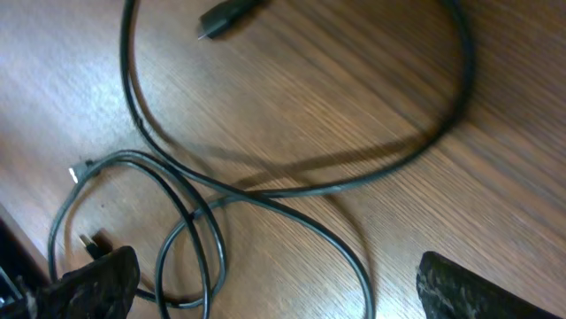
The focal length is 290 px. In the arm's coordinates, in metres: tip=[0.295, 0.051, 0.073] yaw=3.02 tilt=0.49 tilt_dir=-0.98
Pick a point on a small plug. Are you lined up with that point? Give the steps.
Small plug: pixel (218, 19)
Going straight down, the gripper lands at: (326, 207)
Offset right in the image ≈ -0.072 m
Offset up in the image ≈ 0.120 m
Image right, in the arm's axes = (cos(yaw), sin(yaw)) = (cos(3.02), sin(3.02)) = (-0.993, 0.121)
Image up, in the arm's axes = (-sin(yaw), cos(yaw)) = (-0.121, -0.993)
Move = offset right × image right + offset up × image up = -0.072 × (-0.993, 0.121) + 0.120 × (-0.121, -0.993) = (0.057, -0.128) m
Target = tip + move = (0.295, 0.051) + (0.057, -0.128) = (0.352, -0.077) m
Length of the move = √(0.057² + (-0.128)²) = 0.140 m
Lined up (within 0.02 m)? 0.140 ≥ 0.02, so no
